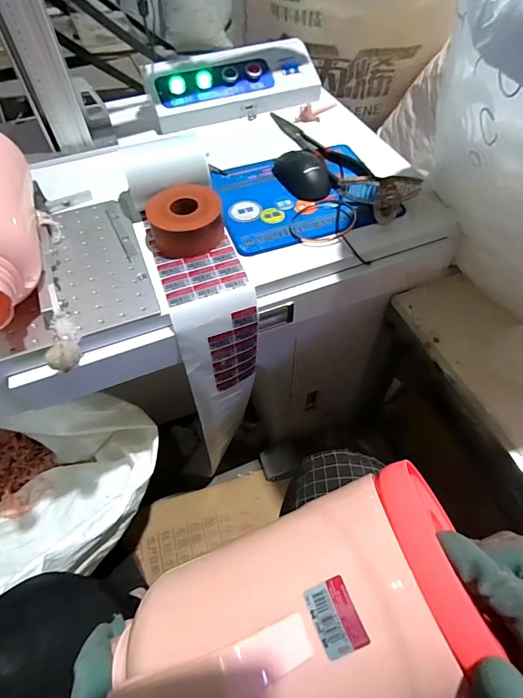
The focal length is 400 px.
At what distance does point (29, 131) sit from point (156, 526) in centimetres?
82.8

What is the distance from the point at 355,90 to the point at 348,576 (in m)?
1.096

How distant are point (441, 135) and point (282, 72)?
0.415m

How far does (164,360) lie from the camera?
0.521 metres

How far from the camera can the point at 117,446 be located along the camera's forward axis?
0.729 meters

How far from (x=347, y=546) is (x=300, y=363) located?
1.532 feet

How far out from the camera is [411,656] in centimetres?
20.7

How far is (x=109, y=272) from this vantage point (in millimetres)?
514

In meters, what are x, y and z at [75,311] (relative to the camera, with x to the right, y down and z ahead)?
(-0.221, -0.044, 0.474)

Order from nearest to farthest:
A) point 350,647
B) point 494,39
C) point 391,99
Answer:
point 350,647, point 494,39, point 391,99

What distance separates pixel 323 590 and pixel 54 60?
75.4cm

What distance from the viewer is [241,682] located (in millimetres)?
206

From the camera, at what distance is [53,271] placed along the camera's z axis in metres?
0.510

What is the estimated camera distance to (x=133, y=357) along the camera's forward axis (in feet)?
1.660

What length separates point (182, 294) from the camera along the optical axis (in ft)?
1.628

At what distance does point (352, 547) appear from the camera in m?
0.236

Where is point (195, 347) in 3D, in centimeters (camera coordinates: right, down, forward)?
(-8.4, -0.2, 51.3)

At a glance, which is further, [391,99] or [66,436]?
[391,99]

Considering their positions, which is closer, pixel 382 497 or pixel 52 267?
pixel 382 497

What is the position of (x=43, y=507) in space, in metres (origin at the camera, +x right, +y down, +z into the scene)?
(-0.387, 0.281, 0.708)

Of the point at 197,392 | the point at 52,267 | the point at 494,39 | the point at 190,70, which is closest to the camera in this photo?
the point at 494,39

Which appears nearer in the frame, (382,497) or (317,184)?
(382,497)

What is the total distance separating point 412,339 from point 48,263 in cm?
52.8
